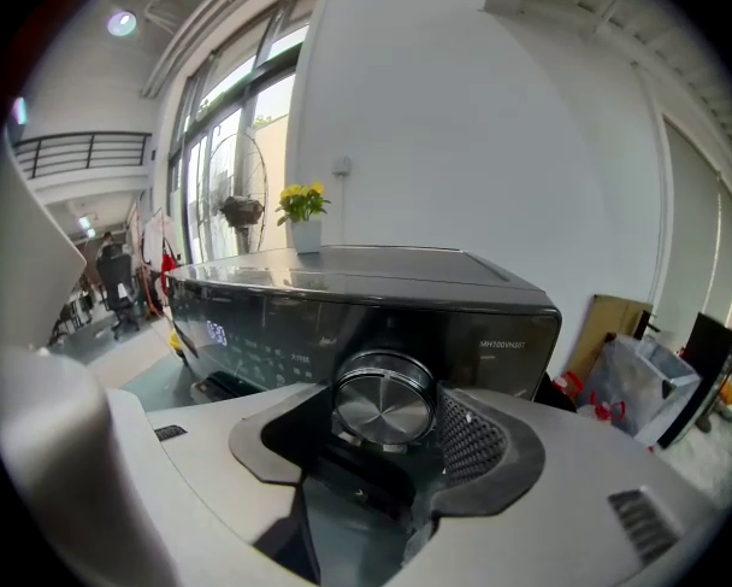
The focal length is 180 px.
A string stretched from the round silver metal dial located at 383,410 to the lit display located at 214,335 would measure 18.4 cm.
The estimated depth of the lit display located at 214,335 from the camera is 16.2 cm.
From the lens, the round silver metal dial located at 383,410 is about 9.6 cm away.
Looking at the spot at 461,304 and the spot at 264,364, the one further back is the spot at 264,364.
Between the spot at 264,364 and the spot at 255,289, the distance is 6.3 cm.
From the look of it, the spot at 485,160 is 57.1 cm from the camera.
